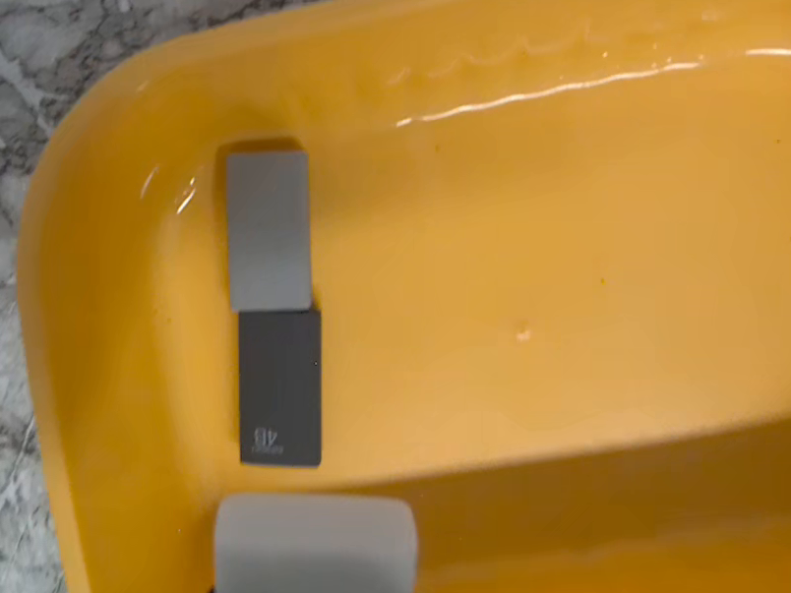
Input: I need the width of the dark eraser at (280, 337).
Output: roughly 2.4cm
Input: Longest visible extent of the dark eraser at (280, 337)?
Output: roughly 4.3cm
